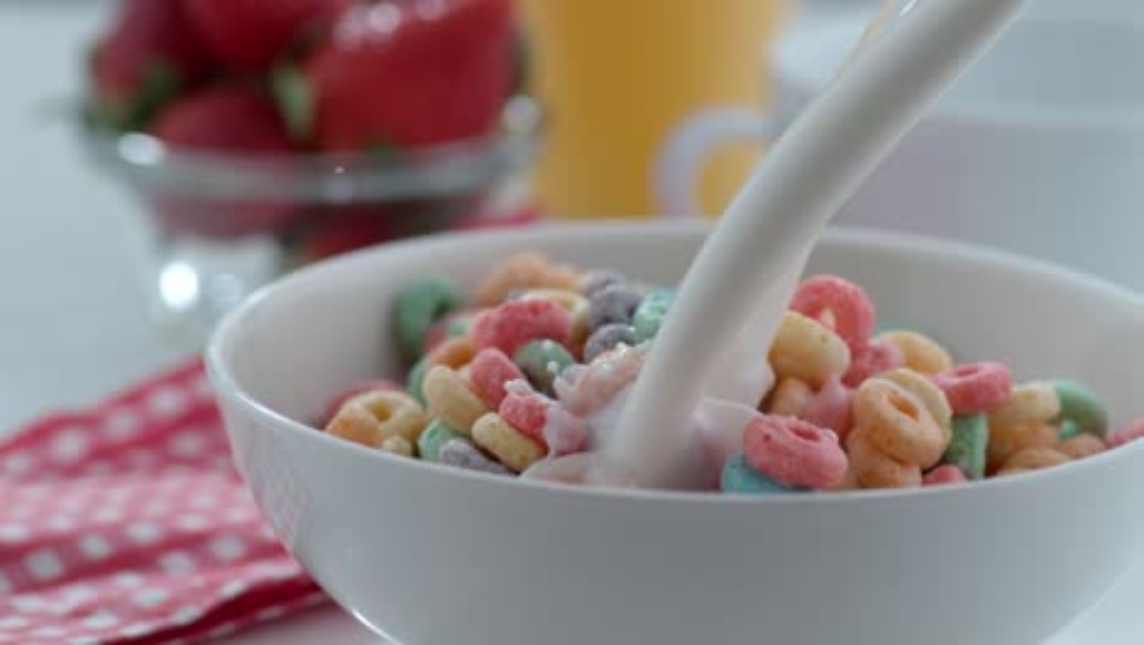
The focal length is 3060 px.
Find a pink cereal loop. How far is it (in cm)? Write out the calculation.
Pixel: (795, 453)
Edges: (744, 433), (844, 472)
Apparent span = sqrt((844 - 744)^2 + (472 - 433)^2) = 107 px
True span: about 1.4 cm
Depth = focal length * true span / apparent span = 3060 * 1.4 / 107 = 40.0 cm
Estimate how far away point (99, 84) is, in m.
0.690
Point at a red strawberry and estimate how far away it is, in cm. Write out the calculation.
Pixel: (233, 138)
Edges: (221, 235), (226, 86)
Apparent span = sqrt((226 - 221)^2 + (235 - 86)^2) = 149 px
True span: about 3.3 cm
Depth = focal length * true span / apparent span = 3060 * 3.3 / 149 = 67.8 cm
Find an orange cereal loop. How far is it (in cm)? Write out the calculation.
Pixel: (524, 277)
Edges: (477, 287), (573, 269)
Apparent span = sqrt((573 - 477)^2 + (287 - 269)^2) = 98 px
True span: about 1.6 cm
Depth = focal length * true span / apparent span = 3060 * 1.6 / 98 = 50.0 cm
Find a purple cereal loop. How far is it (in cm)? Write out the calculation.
Pixel: (468, 458)
Edges: (441, 448), (512, 472)
Apparent span = sqrt((512 - 441)^2 + (472 - 448)^2) = 75 px
True span: about 1.1 cm
Depth = focal length * true span / apparent span = 3060 * 1.1 / 75 = 44.9 cm
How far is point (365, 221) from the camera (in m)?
0.684
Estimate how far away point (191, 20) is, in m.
0.682
